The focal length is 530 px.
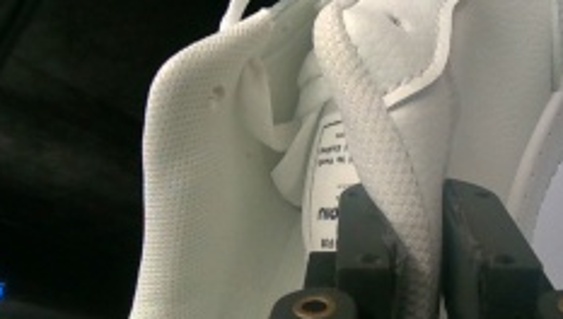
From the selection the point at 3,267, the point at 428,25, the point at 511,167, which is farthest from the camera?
the point at 3,267

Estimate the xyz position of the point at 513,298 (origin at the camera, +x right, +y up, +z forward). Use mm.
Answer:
(33, -20, 69)

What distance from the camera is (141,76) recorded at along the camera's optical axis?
1.250 metres

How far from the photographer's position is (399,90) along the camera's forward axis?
3.98 inches

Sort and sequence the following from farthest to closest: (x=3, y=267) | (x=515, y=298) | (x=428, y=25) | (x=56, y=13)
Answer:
(x=3, y=267) > (x=56, y=13) > (x=428, y=25) > (x=515, y=298)

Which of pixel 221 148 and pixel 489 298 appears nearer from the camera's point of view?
pixel 489 298

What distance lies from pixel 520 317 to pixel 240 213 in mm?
90

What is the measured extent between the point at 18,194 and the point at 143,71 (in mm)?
401

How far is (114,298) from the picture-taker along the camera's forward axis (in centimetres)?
144.9

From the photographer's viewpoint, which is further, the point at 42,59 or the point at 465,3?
the point at 42,59

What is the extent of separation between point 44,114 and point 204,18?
402 mm

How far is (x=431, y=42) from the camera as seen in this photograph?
0.112m

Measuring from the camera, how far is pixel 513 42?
0.136 m

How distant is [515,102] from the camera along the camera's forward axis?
0.138m

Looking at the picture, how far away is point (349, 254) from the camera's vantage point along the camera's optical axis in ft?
0.257

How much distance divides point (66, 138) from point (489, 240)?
1.292 m

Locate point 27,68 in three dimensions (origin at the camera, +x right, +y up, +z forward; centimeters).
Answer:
(-51.6, 18.5, 120.1)

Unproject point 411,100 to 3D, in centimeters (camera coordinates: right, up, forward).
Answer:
(2.5, 1.1, 10.0)

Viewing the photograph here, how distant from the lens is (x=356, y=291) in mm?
75

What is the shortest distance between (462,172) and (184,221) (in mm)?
68

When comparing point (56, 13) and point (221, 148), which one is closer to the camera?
point (221, 148)

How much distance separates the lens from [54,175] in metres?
1.293

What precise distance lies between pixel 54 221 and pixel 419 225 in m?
1.368
